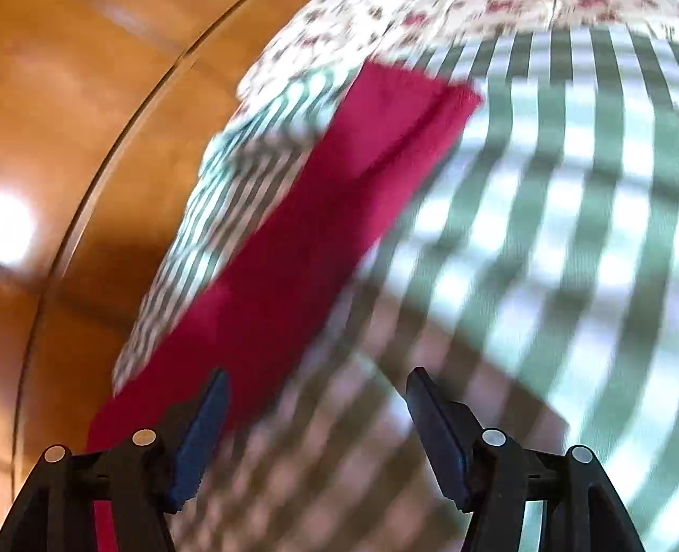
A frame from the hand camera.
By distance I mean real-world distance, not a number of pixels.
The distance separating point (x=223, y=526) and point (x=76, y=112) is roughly 469 mm.
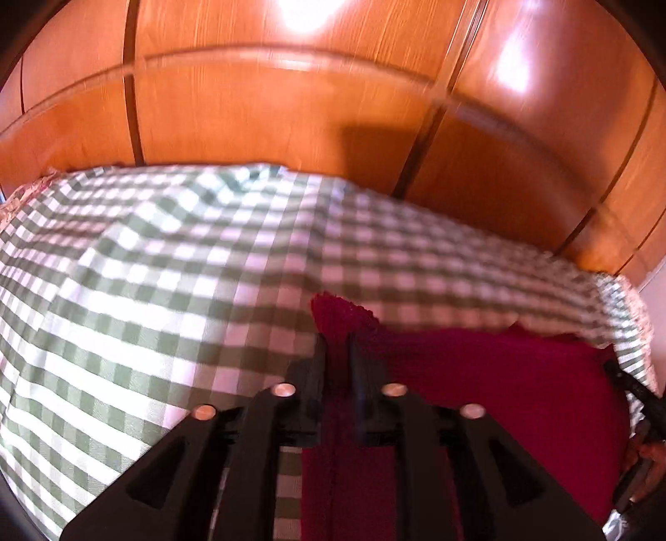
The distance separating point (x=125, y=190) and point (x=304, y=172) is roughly 216 mm.
